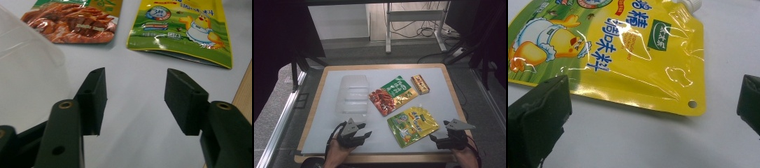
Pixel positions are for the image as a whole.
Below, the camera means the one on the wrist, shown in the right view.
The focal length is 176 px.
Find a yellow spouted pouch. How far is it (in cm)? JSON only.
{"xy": [621, 50], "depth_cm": 16.0}
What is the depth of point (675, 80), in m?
0.150
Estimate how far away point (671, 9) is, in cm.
19.3
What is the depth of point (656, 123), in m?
0.142
